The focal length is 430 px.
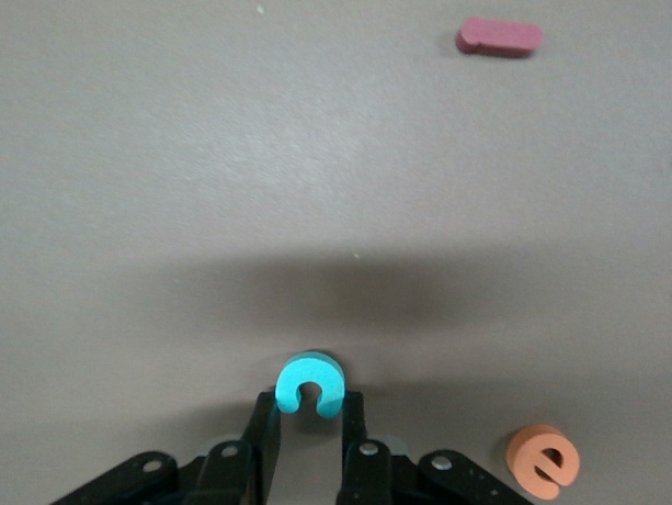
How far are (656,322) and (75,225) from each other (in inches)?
8.81

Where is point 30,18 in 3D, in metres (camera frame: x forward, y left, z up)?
(0.151, 0.109, 0.083)

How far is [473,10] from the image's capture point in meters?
0.153

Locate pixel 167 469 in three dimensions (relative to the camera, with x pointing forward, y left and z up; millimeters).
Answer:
(108, 43, -56)

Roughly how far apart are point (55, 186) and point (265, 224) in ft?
0.259

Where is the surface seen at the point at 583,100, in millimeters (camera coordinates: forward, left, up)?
(156, -91, 56)

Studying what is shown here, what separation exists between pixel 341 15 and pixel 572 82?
8.8 cm

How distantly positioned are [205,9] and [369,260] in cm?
10.8

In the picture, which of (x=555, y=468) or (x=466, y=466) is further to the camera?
(x=555, y=468)

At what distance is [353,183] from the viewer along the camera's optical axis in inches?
6.18

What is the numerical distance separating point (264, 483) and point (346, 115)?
0.127m

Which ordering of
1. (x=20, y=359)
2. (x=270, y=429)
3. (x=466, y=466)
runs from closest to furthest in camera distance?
1. (x=466, y=466)
2. (x=270, y=429)
3. (x=20, y=359)

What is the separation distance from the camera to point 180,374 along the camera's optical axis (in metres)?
0.162

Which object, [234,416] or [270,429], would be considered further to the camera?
[234,416]

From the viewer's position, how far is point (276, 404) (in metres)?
0.153

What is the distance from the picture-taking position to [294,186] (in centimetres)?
15.7

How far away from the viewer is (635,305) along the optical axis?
162mm

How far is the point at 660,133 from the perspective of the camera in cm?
15.7

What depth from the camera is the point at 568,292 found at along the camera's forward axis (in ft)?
0.529

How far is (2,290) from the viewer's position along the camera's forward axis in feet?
0.520

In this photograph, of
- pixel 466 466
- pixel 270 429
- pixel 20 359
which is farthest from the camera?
pixel 20 359

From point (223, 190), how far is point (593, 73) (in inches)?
5.61
